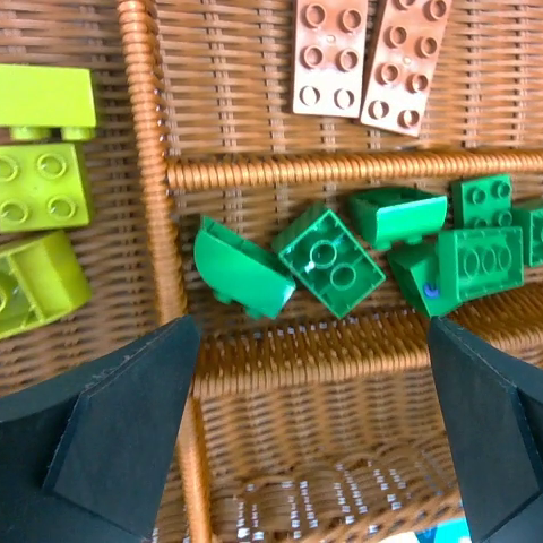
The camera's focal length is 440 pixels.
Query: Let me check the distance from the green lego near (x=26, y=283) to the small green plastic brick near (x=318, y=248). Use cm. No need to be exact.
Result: Estimated: 12 cm.
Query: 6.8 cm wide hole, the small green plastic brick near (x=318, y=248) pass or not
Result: Yes.
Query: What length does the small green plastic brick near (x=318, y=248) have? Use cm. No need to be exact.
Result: Estimated 5 cm.
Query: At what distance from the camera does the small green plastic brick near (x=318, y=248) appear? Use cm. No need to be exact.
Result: 21 cm from the camera.
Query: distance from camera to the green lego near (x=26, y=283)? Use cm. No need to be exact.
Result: Somewhere near 17 cm.
